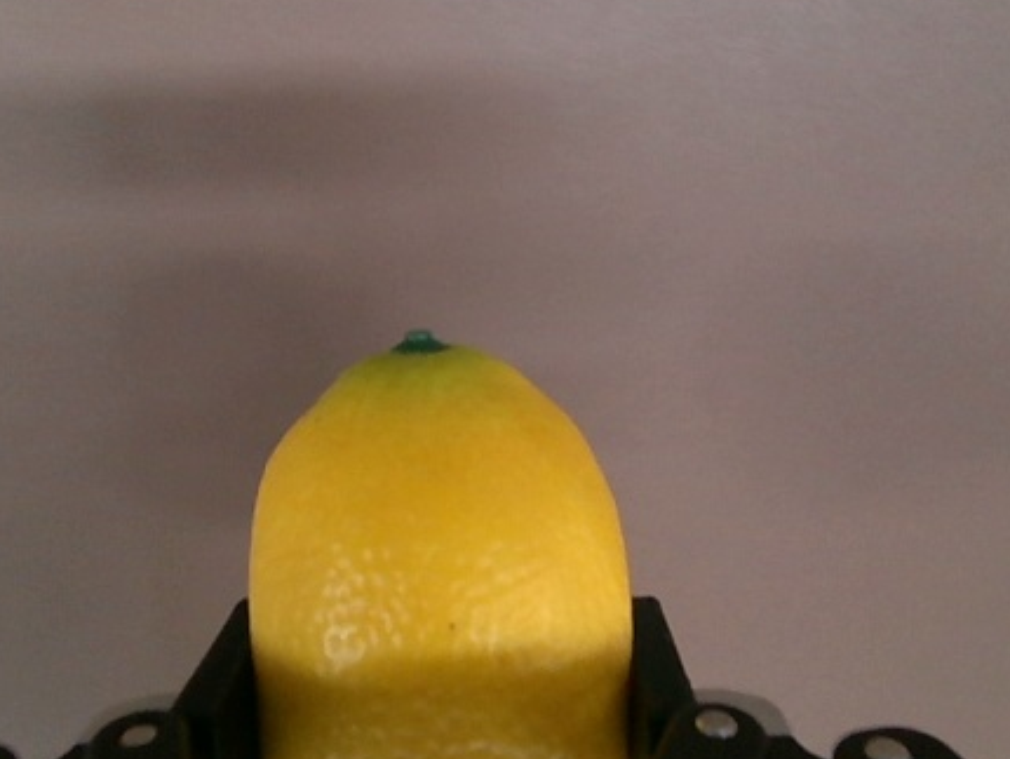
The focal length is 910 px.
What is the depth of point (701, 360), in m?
0.297
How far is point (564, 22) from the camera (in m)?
0.267
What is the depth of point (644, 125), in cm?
27.6
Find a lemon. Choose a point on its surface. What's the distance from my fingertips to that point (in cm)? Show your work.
Where the fingertips would meet: pixel (448, 638), depth: about 16.4 cm
Lemon: pixel (442, 602), depth: about 12.0 cm
Forward = object depth - fingertip depth = 12.0 - 16.4 = -4.4 cm
Right of the fingertips: about 0.2 cm
Down from the fingertips: about -2.1 cm
Total distance = sqrt(forward^2 + right^2 + down^2) = sqrt((-4.4)^2 + 0.2^2 + (-2.1)^2) = 4.9 cm
